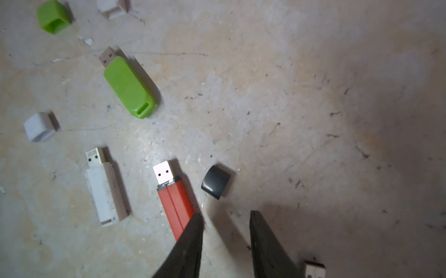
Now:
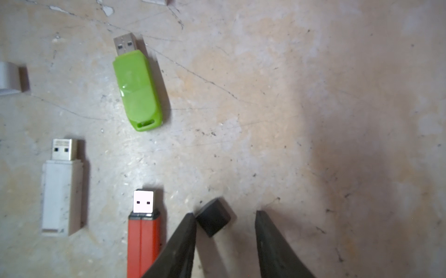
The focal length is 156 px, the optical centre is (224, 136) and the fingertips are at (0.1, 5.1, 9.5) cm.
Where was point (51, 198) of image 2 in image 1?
[98, 197]
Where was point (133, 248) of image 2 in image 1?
[170, 212]
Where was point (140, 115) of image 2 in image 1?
[136, 104]
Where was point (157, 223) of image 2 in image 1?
[181, 185]
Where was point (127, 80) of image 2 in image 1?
[117, 82]
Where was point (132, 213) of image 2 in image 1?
[158, 186]
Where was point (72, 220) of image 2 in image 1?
[119, 209]
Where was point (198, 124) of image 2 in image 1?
[185, 93]
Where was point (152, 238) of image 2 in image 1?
[180, 197]
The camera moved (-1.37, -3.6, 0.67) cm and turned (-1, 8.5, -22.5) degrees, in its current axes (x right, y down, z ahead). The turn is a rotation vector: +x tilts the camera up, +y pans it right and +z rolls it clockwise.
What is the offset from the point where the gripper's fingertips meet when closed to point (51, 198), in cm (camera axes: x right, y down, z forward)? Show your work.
Same point in image 1: (98, 197)
Lens distortion: small
Without the rotation = (98, 197) rotated by (1, -8.5, 22.5) degrees = (39, 138)
Parallax in y = 138 − 198 = -60 px
Pixels from centre = 138 − 136 = 2 px
Depth = (focal length × move down − pixels from centre × move ahead) / parallax = (156 × (-3.6) − 2 × 0.67) / (-60) = (-561.6 − 1.34) / (-60) = -562.94 / (-60) = 9.4 cm
Right of the camera ≈ -10.4 cm
Down from the camera ≈ 3.5 cm
Offset = (right, down, depth) − fingertips = (-10.4, 3.5, 9.4) − (0.1, 5.1, 9.5) = (-10.5, -1.6, -0.1) cm
If I closed now, would that point be between the fingertips? no
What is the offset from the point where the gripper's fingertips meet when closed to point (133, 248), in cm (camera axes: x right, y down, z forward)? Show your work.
Same point in image 1: (170, 212)
Lens distortion: small
Without the rotation = (170, 212) rotated by (1, -8.5, 22.5) degrees = (116, 182)
Parallax in y = 182 − 248 = -66 px
Pixels from centre = 182 − 136 = 46 px
Depth = (focal length × move down − pixels from centre × move ahead) / parallax = (156 × (-3.6) − 46 × 0.67) / (-66) = (-561.6 − 30.82) / (-66) = -592.42 / (-66) = 9.0 cm
Right of the camera ≈ -5.2 cm
Down from the camera ≈ 6.0 cm
Offset = (right, down, depth) − fingertips = (-5.2, 6.0, 9.0) − (0.1, 5.1, 9.5) = (-5.3, 0.9, -0.5) cm
If I closed now, would that point be between the fingertips? no
